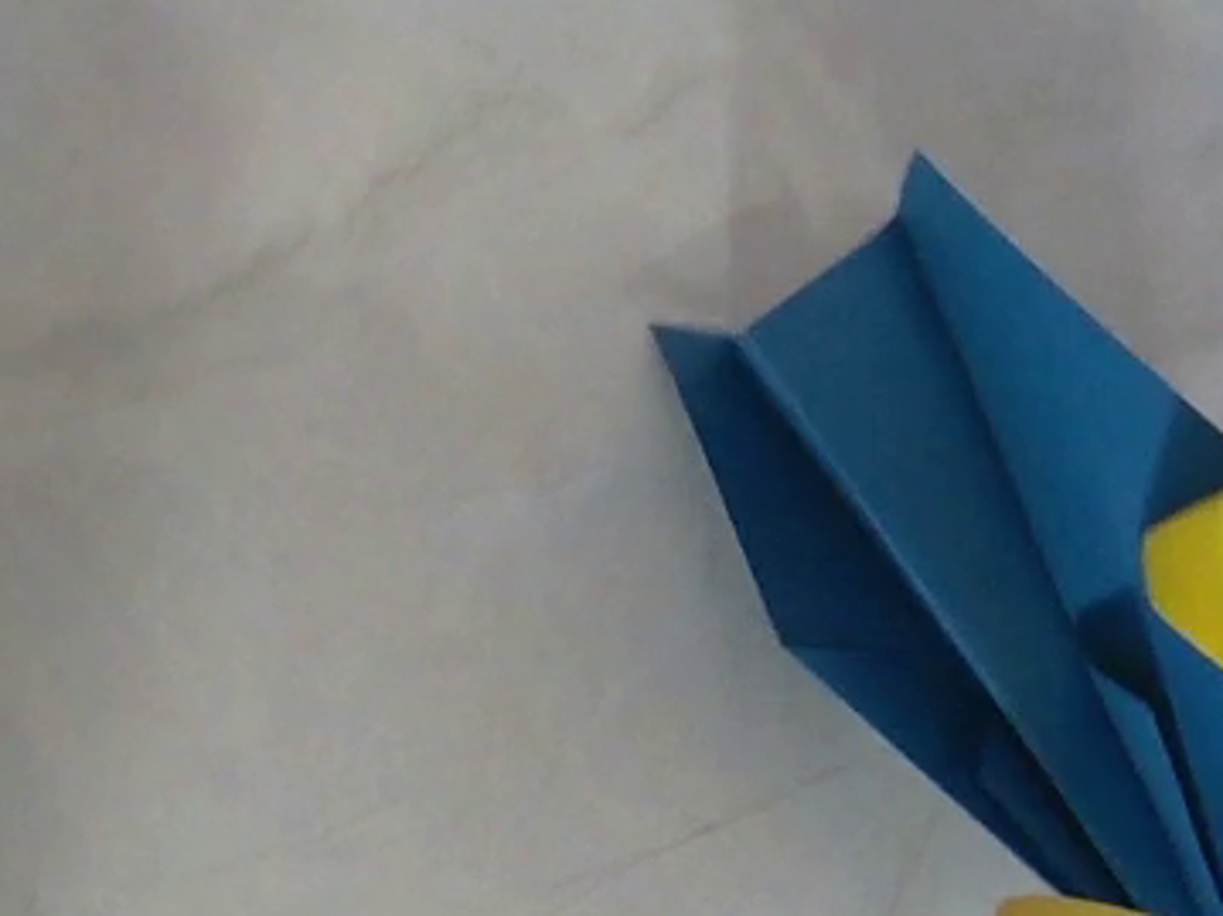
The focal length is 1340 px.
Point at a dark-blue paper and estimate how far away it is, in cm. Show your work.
Position in the image: (941, 451)
Opposite edges: (876, 725), (1180, 398)
Size in the image = sqrt((1180 - 876)**2 + (725 - 398)**2) = 446 px
Actual size ~ 9.7 cm
Distance = focal length * actual size / size in the image = 1340 * 9.7 / 446 = 29.1 cm
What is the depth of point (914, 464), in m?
0.29
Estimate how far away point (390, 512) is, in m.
0.28
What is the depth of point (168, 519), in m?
0.26
